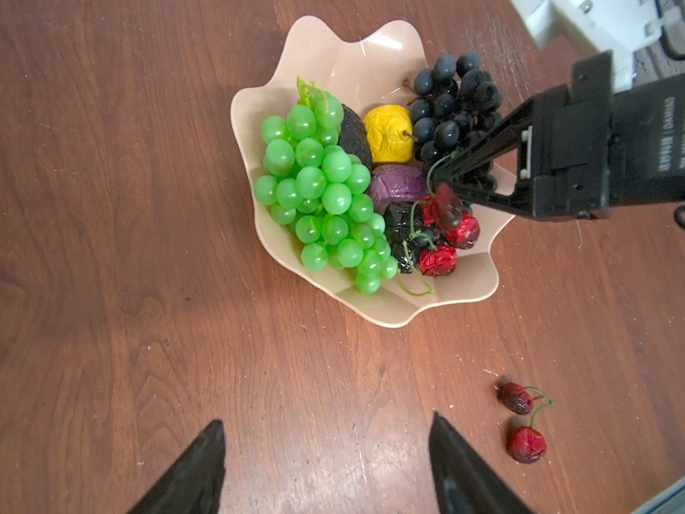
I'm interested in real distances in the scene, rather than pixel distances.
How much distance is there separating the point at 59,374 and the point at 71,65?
235mm

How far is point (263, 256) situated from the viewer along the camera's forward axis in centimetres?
25.3

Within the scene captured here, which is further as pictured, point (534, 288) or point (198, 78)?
point (534, 288)

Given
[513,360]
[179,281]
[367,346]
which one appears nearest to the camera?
[179,281]

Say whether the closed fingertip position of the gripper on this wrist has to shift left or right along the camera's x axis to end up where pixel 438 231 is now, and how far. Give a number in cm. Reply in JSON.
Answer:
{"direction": "right", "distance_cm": 8.4}

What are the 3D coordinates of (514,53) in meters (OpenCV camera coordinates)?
(0.241, -0.267, 0.428)

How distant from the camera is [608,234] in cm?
40.7

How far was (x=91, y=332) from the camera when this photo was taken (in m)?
0.201

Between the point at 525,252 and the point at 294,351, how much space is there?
29.0cm

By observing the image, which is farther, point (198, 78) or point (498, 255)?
point (498, 255)

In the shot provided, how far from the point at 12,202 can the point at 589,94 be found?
378 millimetres

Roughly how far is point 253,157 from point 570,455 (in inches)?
16.35

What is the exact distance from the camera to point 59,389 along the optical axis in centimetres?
18.8

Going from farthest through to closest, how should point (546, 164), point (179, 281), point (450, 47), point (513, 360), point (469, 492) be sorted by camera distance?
point (450, 47) → point (513, 360) → point (179, 281) → point (546, 164) → point (469, 492)

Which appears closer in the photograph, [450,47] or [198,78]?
[198,78]

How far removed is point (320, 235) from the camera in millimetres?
206

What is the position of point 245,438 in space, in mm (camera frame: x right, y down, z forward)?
(-76, 132, 218)

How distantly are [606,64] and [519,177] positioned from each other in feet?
0.199

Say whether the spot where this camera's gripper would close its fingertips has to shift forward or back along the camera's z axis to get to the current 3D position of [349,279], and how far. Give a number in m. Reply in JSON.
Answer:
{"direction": "forward", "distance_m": 0.134}

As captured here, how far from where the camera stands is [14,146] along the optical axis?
0.212 m

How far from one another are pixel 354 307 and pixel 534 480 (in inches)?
10.47

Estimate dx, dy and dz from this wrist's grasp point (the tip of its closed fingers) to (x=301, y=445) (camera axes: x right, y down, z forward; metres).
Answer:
(-0.029, 0.090, 0.137)

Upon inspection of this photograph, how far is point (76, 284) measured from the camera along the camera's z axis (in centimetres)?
20.5

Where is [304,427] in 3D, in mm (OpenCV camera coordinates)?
(-32, 132, 233)

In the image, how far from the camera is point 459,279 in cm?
24.7

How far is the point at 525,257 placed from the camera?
35.1 cm

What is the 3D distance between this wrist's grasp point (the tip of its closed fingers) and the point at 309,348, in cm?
15.9
